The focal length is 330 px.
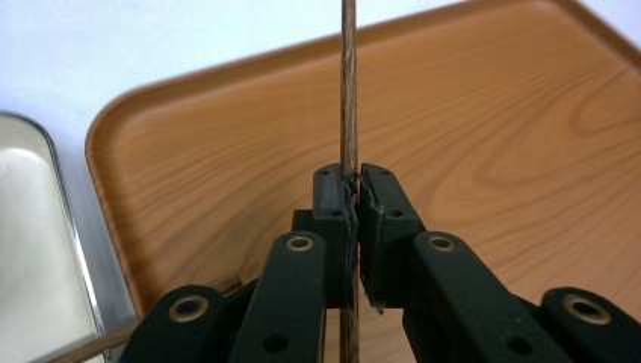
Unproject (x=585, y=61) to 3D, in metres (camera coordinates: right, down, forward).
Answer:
(0.209, -0.094, 0.254)

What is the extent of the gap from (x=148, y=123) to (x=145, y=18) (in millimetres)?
84

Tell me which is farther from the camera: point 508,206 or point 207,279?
point 508,206

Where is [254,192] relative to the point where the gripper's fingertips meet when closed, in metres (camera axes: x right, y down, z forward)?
(-0.041, -0.001, 0.043)

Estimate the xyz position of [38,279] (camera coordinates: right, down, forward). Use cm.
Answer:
(-11.0, 3.8, 12.7)

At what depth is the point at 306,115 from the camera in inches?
7.16

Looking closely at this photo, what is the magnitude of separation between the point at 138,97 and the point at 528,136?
0.23 m

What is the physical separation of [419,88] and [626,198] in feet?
0.45

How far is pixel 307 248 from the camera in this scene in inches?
2.80

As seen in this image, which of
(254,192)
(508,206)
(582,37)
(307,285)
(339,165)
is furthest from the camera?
(582,37)

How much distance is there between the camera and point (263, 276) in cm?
6.3

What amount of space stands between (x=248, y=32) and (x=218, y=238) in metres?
0.14

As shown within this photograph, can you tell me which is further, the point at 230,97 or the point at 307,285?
the point at 230,97

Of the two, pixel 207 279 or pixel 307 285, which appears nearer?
pixel 307 285

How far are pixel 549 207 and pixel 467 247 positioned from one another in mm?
145

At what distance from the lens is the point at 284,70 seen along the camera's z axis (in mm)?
195

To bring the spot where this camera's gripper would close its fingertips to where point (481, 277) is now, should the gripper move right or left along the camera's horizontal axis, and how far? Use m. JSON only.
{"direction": "right", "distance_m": 0.020}

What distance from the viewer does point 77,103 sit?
0.542 feet

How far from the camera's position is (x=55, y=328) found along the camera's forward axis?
12.1 centimetres

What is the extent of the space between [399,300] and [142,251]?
0.347ft

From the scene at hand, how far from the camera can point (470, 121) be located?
20.1cm

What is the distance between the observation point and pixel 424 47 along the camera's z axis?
0.748ft

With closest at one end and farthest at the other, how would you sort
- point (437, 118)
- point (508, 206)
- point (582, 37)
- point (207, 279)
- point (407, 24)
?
point (207, 279) < point (508, 206) < point (437, 118) < point (407, 24) < point (582, 37)

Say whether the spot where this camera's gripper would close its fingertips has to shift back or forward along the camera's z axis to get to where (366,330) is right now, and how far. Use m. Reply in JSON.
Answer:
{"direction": "forward", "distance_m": 0.022}

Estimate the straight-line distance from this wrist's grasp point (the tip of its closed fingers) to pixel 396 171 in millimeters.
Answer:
70

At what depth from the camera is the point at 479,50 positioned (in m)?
0.24

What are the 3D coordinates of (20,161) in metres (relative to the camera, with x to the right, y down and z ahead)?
(-0.136, -0.009, 0.147)
